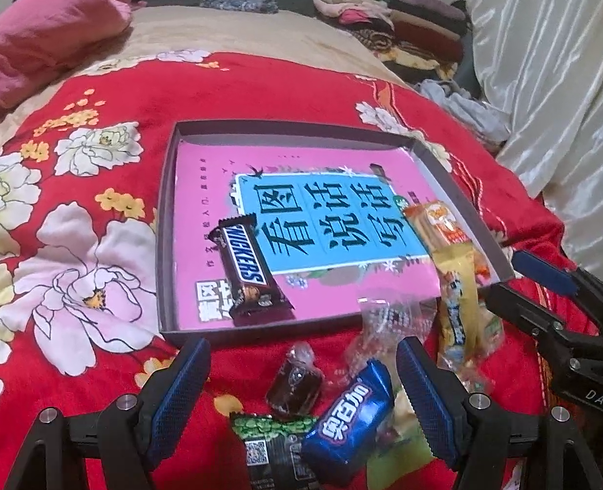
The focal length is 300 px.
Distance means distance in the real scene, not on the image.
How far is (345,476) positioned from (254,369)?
8.1 cm

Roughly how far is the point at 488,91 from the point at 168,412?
1.985 meters

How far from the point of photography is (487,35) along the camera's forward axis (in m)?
1.221

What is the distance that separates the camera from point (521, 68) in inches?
44.18

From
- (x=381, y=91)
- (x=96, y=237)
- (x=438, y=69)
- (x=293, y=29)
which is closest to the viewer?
(x=96, y=237)

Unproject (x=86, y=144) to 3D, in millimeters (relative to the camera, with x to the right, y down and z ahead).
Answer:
(-217, -105, 235)

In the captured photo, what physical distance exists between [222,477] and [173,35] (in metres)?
0.955

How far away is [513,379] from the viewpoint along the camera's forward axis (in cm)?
19.6

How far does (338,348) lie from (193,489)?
124mm

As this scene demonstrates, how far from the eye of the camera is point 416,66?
1419 millimetres

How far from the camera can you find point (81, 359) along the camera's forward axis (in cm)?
12.8

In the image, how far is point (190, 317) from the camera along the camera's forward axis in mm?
181

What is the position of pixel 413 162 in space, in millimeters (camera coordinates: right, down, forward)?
(142, -107, 359)

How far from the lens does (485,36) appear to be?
4.048 ft

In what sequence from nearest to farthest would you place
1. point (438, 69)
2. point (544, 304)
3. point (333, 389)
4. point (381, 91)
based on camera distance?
point (333, 389)
point (544, 304)
point (381, 91)
point (438, 69)

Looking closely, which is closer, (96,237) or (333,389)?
(333,389)

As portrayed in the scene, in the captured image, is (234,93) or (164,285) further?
(234,93)

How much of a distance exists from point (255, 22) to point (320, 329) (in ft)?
4.049

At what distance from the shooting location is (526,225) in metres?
0.336

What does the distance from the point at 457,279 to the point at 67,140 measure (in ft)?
1.266

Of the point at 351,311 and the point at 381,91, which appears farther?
the point at 381,91

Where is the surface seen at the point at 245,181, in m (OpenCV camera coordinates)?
(-0.053, -0.059, 0.276)

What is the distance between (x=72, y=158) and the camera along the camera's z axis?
0.728ft
